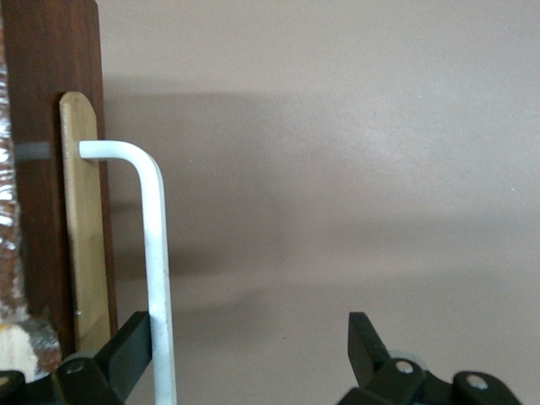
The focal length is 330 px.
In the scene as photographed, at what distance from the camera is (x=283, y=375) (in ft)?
1.00

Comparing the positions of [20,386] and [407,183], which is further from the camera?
[407,183]

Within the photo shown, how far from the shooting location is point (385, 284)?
31.4 cm

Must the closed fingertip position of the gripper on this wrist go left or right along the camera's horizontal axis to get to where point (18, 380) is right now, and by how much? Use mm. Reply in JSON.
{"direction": "left", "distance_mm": 65}

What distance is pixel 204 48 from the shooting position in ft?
0.95

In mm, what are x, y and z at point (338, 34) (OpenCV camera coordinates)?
(62, -161, 303)

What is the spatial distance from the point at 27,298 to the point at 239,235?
7.51 inches

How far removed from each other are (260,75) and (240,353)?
0.838 ft

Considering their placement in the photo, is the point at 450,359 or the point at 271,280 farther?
the point at 450,359

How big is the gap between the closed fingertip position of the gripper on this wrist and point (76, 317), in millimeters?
79

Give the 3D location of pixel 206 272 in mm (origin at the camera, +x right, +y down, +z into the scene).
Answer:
(-60, 60, 296)

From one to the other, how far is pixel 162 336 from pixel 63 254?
0.05 meters

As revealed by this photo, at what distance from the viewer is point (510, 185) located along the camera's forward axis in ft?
1.07

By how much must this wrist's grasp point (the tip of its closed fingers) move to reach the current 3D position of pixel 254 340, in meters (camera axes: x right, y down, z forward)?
(-0.007, 0.062, 0.138)

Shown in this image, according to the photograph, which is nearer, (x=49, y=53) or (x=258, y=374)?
(x=49, y=53)

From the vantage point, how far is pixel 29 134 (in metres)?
0.12

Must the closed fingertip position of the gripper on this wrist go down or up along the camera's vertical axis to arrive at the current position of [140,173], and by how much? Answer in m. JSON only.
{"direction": "up", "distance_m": 0.076}

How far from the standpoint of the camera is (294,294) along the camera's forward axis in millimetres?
305

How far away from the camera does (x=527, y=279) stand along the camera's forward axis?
33.0 centimetres

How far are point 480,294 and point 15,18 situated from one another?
0.40 metres

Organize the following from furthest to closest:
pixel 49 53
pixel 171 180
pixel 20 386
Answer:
pixel 171 180
pixel 49 53
pixel 20 386

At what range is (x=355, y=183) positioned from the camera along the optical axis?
30.9cm

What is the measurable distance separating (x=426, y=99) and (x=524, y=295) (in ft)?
0.73

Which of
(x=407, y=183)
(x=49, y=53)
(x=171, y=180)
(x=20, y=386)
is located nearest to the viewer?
(x=20, y=386)

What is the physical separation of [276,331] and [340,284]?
7.4 centimetres

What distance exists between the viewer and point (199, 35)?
0.29m

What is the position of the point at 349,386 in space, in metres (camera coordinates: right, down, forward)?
(0.074, 0.174, 0.314)
